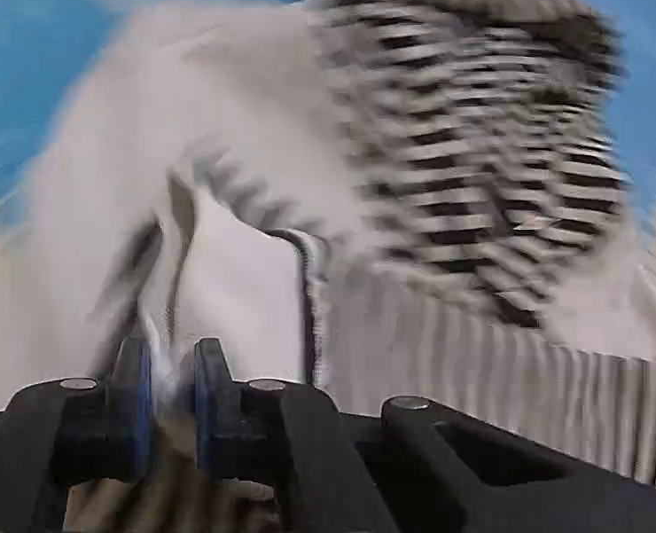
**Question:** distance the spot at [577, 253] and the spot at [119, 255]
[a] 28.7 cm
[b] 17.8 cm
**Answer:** [a] 28.7 cm

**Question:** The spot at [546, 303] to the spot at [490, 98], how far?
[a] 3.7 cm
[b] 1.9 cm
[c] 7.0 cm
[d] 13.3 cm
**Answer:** [d] 13.3 cm

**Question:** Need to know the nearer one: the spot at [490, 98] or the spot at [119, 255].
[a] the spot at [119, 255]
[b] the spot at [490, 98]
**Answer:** [a] the spot at [119, 255]

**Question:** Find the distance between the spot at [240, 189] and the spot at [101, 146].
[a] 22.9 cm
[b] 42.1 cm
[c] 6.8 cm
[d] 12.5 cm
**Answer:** [c] 6.8 cm

